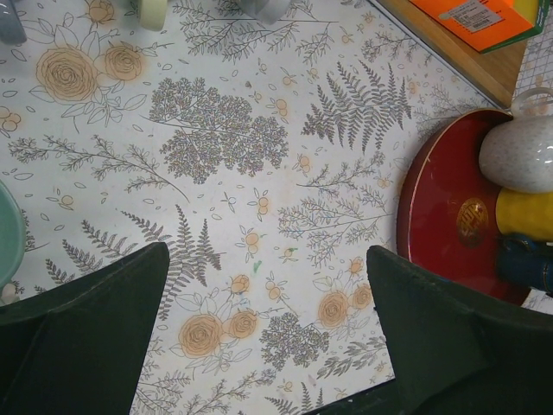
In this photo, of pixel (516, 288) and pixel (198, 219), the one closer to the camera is pixel (198, 219).
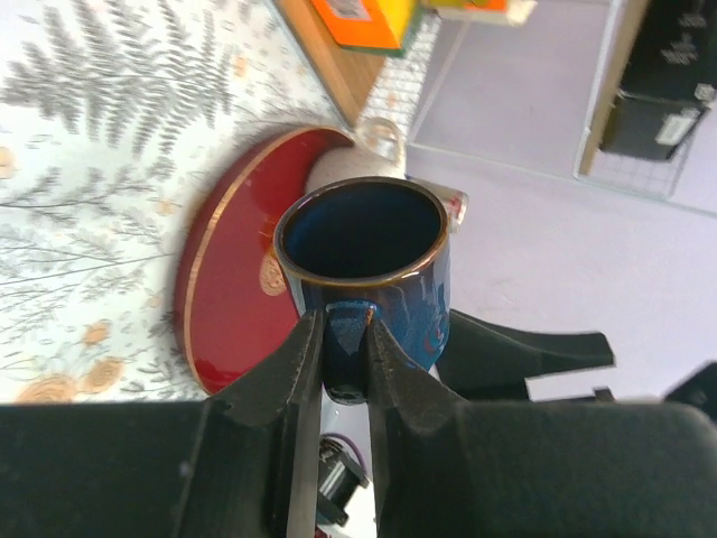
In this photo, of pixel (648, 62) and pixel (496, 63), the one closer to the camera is pixel (648, 62).
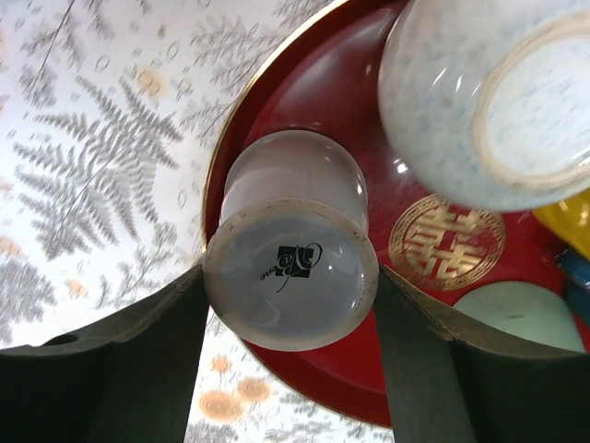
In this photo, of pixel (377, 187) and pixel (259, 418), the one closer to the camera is pixel (377, 187).
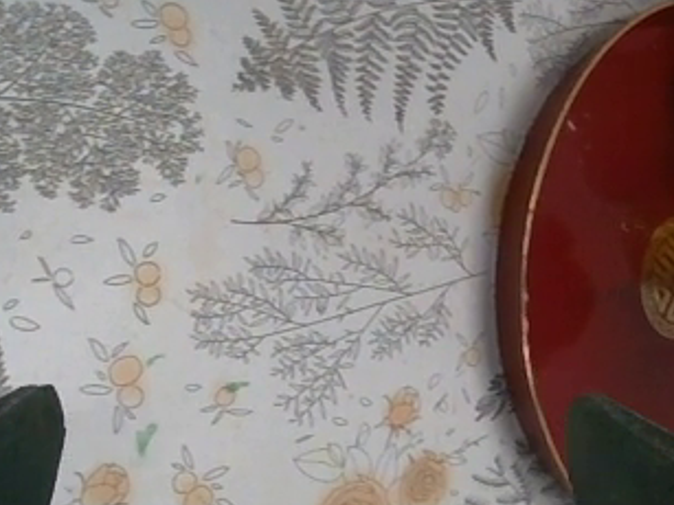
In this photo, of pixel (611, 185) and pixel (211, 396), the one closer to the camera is pixel (211, 396).
